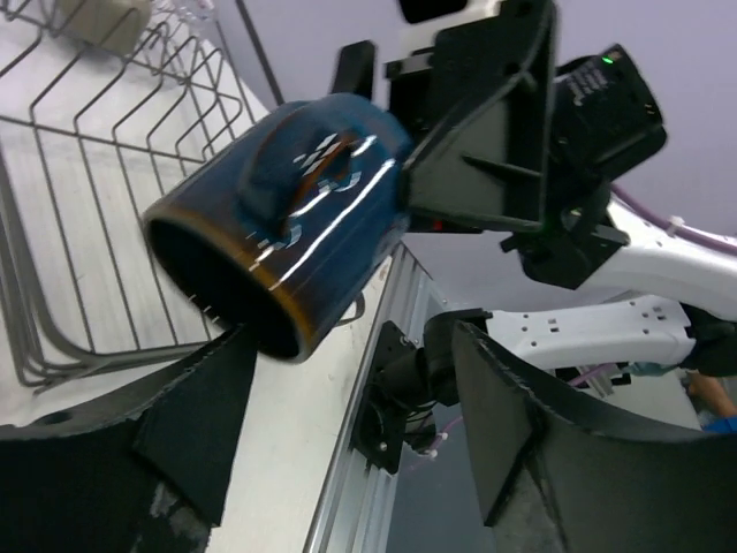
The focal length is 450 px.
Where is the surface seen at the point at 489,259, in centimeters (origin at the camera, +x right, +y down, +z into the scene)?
(19.5, -3.5, 76.8)

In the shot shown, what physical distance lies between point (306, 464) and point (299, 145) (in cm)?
36.0

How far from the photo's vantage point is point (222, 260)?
15.4 cm

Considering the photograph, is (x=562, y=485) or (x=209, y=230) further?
(x=209, y=230)

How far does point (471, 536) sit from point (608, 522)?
593 millimetres

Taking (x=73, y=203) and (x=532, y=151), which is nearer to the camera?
(x=532, y=151)

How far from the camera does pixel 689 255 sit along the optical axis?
1.150 ft

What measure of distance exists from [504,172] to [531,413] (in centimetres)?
12.6

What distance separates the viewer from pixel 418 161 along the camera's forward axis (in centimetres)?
14.9

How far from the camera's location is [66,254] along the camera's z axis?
1.067 feet

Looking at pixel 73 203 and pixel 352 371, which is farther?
pixel 352 371

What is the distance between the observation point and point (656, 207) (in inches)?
26.12

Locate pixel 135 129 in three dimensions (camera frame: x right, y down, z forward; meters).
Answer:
(-0.232, -0.145, 0.429)

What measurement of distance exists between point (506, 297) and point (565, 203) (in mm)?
525

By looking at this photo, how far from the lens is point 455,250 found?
77.2cm

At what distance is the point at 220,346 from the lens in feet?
0.39

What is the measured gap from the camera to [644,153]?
26.8 cm
